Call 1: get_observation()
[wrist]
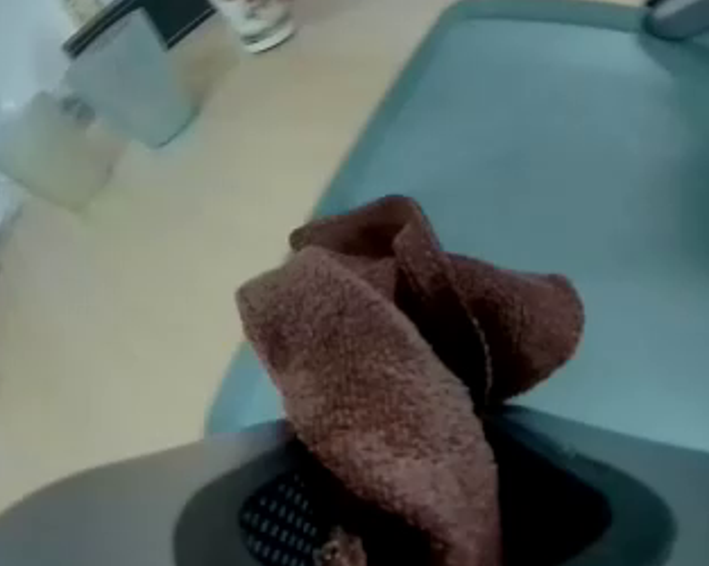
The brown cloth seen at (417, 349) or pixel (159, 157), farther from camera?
Pixel (159, 157).
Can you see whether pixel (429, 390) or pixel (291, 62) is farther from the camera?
Pixel (291, 62).
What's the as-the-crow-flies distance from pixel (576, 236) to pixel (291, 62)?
269 mm.
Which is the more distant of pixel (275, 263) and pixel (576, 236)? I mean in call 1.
Pixel (275, 263).
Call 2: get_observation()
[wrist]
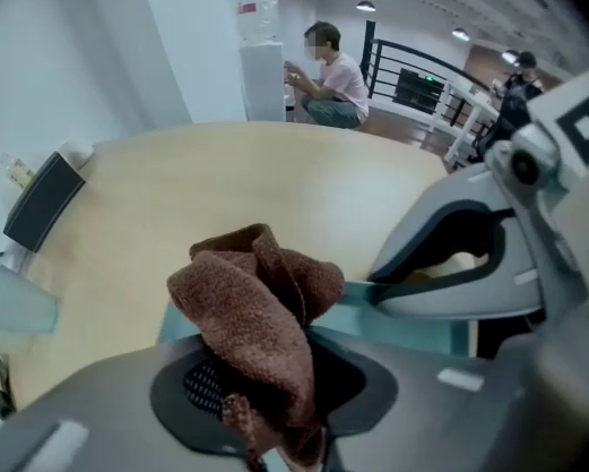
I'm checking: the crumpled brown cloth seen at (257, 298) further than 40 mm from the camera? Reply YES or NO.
YES.
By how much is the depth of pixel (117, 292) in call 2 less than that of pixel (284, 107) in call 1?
121 mm.
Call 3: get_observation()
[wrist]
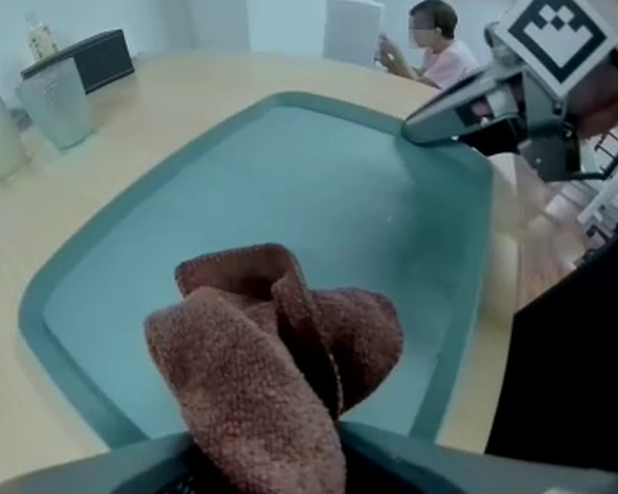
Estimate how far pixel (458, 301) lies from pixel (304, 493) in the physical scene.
136 mm.
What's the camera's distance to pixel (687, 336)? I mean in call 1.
93 mm.
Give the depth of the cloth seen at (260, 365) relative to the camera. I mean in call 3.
79 mm.
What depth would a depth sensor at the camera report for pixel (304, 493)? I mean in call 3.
58 mm.
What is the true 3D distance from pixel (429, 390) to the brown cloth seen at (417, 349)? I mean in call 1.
11 mm.
